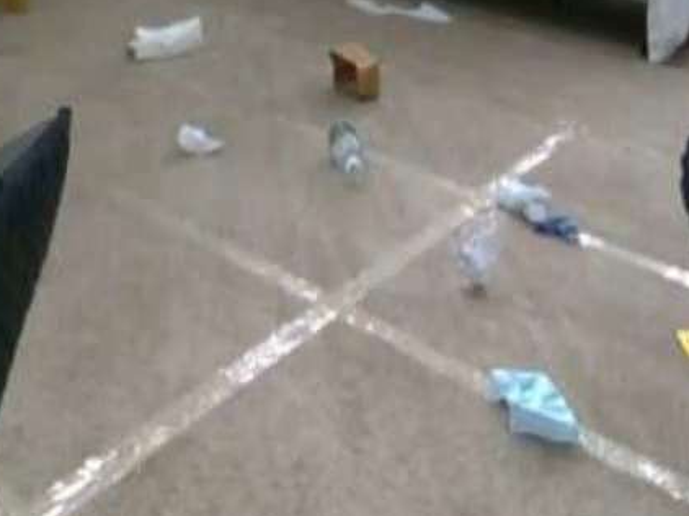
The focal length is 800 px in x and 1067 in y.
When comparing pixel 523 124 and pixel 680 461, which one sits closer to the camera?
pixel 680 461

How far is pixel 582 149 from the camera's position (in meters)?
1.964

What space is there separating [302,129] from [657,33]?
157.5cm

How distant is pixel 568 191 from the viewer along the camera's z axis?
1.731 metres

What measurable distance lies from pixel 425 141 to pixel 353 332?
2.586 feet

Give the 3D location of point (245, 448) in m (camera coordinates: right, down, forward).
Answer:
(-0.116, 0.165, 0.952)

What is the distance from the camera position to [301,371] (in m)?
1.093

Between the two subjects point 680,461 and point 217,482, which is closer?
point 217,482

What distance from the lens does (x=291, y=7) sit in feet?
9.453

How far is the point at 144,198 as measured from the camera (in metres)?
1.450

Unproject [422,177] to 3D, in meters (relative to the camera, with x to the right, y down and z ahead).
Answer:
(0.164, -0.132, 1.697)

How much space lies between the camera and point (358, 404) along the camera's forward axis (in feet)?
3.440

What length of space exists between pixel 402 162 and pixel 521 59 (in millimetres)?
1046

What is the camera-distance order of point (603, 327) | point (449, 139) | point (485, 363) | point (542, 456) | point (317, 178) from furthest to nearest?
point (449, 139), point (317, 178), point (603, 327), point (485, 363), point (542, 456)

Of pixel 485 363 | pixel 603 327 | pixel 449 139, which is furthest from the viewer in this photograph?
pixel 449 139

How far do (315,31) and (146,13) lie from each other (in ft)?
1.841

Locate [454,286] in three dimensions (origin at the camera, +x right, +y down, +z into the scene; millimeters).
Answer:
(180, 32, 1328)

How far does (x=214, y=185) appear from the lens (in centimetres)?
154.0

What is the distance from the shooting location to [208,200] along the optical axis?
1482 mm

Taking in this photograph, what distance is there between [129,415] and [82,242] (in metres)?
0.400

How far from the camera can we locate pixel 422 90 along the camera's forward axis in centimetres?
222.0

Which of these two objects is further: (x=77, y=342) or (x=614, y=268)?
(x=614, y=268)

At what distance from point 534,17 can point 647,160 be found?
1.447 meters
